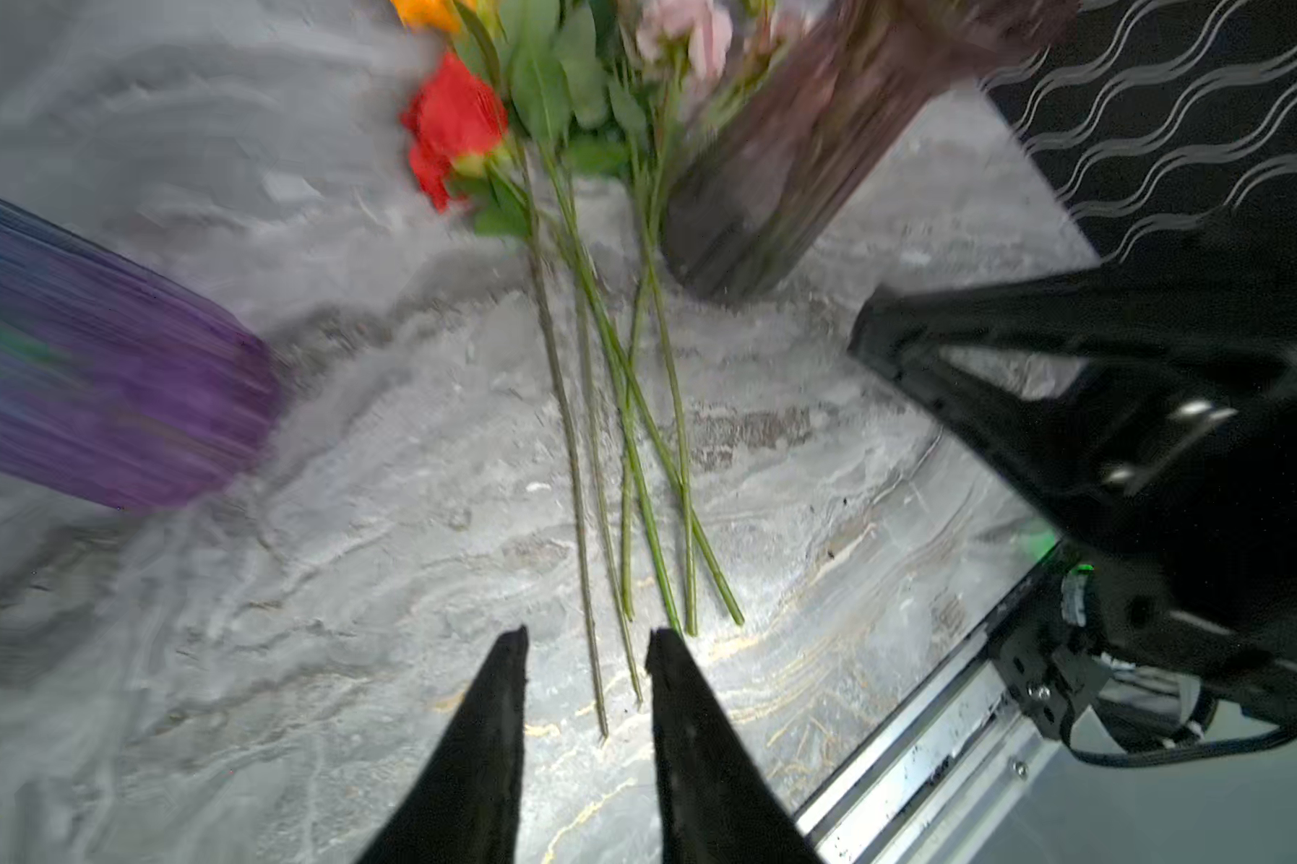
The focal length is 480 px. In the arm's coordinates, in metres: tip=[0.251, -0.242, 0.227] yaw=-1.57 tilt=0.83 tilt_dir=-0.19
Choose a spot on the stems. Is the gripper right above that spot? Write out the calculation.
Stems: at (631, 454)
Spot straight below the gripper: (517, 620)
Error right in the image ~ 0.071 m
Error up in the image ~ 0.096 m
Image right, in the arm's axes = (cos(yaw), sin(yaw)) = (cos(-1.57), sin(-1.57)) = (0.001, -1.000)
Image up, in the arm's axes = (-sin(yaw), cos(yaw)) = (1.000, 0.001)
Move = error right * image right + error up * image up = 0.071 * (0.001, -1.000) + 0.096 * (1.000, 0.001) = (0.096, -0.071) m
New position = tip + move = (0.251, -0.242) + (0.096, -0.071) = (0.347, -0.313) m
Length of the move = sqrt(0.096**2 + (-0.071)**2) = 0.119 m
Lined up (within 0.02 m)? 0.119 >= 0.02, so no
